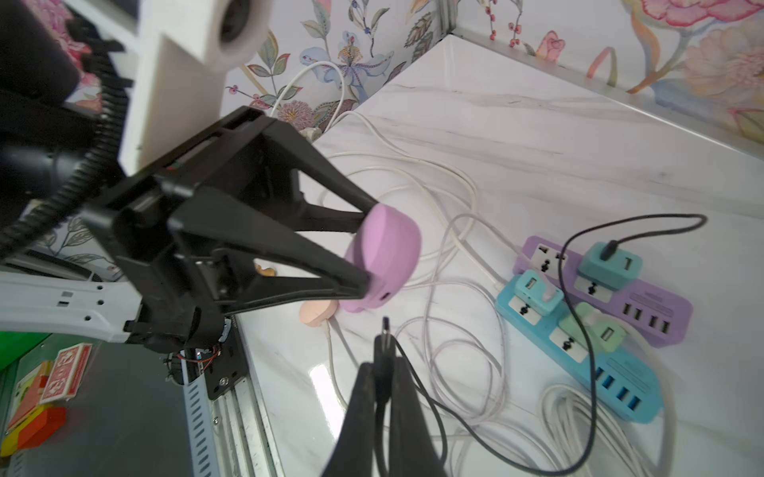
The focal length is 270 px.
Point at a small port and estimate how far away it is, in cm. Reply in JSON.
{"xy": [385, 296], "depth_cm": 12.7}
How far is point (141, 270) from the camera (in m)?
0.10
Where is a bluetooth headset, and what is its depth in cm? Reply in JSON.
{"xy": [385, 256], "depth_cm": 12.0}
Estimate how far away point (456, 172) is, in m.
0.46
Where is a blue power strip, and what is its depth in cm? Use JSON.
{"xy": [620, 392], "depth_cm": 26.1}
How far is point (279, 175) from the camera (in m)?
0.15
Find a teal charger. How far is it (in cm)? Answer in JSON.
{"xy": [609, 264], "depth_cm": 26.7}
